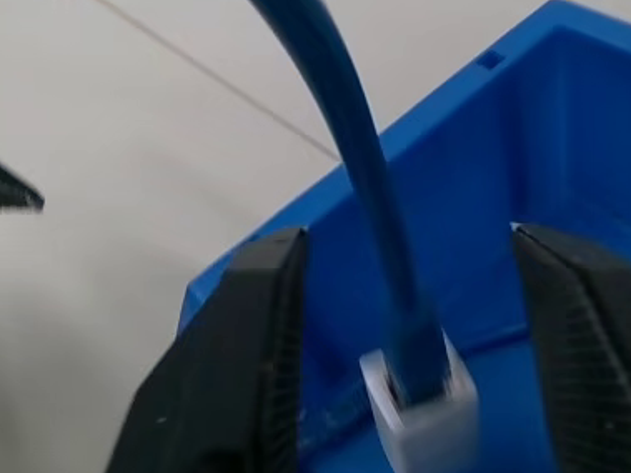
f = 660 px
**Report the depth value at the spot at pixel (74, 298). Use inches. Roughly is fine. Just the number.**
12

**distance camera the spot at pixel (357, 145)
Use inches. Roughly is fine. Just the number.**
3

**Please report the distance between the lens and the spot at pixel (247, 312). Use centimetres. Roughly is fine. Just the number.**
7

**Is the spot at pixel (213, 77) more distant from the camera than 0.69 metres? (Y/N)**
N

